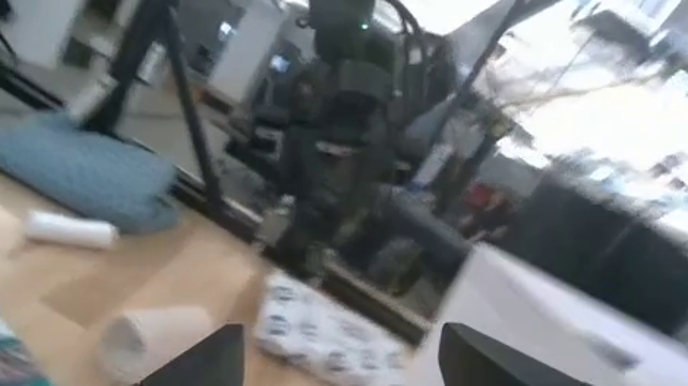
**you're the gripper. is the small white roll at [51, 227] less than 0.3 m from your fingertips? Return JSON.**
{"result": false}

